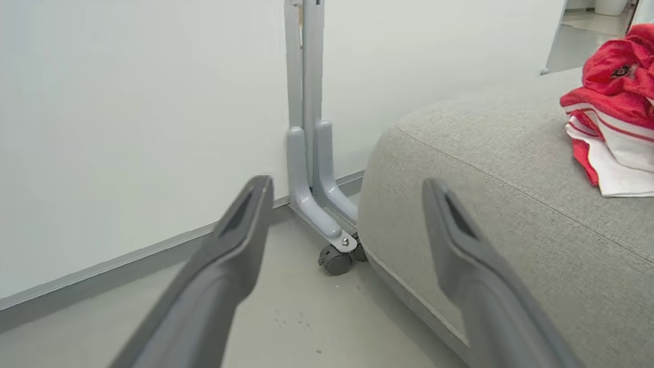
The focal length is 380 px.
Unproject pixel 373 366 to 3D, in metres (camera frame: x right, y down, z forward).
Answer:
(0.071, 0.279, 0.578)

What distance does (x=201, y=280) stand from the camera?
0.074 meters

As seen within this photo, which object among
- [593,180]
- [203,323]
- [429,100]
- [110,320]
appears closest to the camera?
[203,323]

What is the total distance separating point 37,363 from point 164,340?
0.696 meters

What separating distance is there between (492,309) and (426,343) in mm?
606

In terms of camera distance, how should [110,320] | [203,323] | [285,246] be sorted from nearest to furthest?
[203,323]
[110,320]
[285,246]

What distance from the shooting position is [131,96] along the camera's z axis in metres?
0.556

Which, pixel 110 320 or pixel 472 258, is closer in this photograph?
pixel 472 258

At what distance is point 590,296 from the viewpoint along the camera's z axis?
34.2cm

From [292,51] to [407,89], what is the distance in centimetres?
34.1

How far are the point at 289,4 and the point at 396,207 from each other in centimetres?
39.6

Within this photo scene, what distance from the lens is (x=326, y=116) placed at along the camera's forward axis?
2.601 ft

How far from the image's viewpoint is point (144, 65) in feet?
1.797

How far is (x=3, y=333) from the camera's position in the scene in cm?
60.8

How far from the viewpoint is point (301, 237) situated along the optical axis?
32.52 inches

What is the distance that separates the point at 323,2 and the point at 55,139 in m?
0.483

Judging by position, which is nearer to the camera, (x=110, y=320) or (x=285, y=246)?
(x=110, y=320)

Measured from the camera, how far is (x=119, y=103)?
0.552 m

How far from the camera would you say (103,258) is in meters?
0.642

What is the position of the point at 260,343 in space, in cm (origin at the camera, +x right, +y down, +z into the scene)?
(-10.5, 25.4, 60.9)

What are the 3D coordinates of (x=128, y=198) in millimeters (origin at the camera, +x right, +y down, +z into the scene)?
(-325, 24, 621)

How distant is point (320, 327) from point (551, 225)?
0.405m

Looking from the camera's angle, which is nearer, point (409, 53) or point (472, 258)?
point (472, 258)
